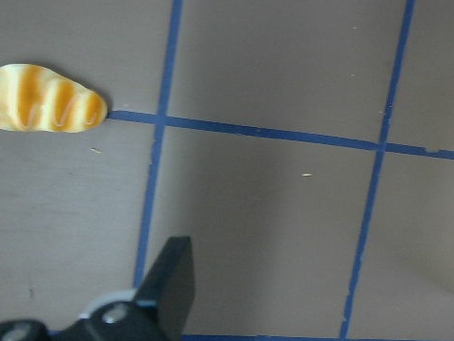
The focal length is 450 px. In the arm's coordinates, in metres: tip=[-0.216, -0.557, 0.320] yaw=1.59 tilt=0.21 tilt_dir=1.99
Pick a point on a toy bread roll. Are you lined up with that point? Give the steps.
Toy bread roll: at (26, 97)
Going straight down, the gripper lands at: (253, 141)
Error right in the image ≈ -0.200 m
Error up in the image ≈ 0.051 m
Image right, in the arm's axes = (cos(yaw), sin(yaw)) = (cos(1.59), sin(1.59)) = (-0.019, 1.000)
Image up, in the arm's axes = (-sin(yaw), cos(yaw)) = (-1.000, -0.019)
Move = error right × image right + error up × image up = -0.200 × (-0.019, 1.000) + 0.051 × (-1.000, -0.019) = (-0.047, -0.201) m
Target = tip + move = (-0.216, -0.557) + (-0.047, -0.201) = (-0.263, -0.758) m
Distance to move = √((-0.047)² + (-0.201)²) = 0.206 m
Lined up (within 0.02 m)? 0.206 ≥ 0.02, so no
